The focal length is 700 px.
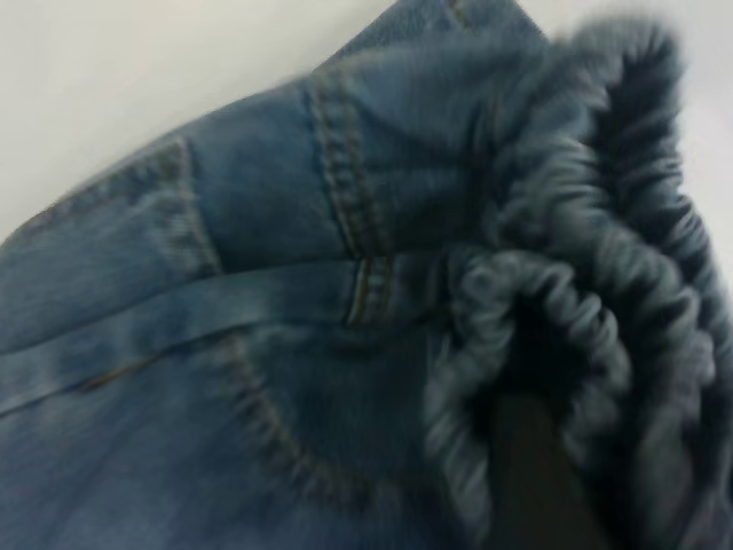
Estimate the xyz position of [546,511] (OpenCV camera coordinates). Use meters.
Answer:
(0.022, 0.029, 0.089)

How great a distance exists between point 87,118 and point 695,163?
19.8 centimetres

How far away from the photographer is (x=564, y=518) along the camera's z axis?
0.087 meters

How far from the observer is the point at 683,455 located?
12.3 cm

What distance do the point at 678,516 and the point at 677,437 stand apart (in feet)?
0.044

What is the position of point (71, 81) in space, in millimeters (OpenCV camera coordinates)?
(-98, -66, 230)

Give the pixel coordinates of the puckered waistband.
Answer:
(573, 309)

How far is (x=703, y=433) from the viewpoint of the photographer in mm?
121

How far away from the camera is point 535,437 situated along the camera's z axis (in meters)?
0.107

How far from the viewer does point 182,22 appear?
0.235 m

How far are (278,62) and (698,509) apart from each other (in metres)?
0.182

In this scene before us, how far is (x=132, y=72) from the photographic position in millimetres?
232

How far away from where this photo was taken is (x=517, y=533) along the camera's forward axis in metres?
0.084

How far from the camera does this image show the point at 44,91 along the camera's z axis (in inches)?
9.01
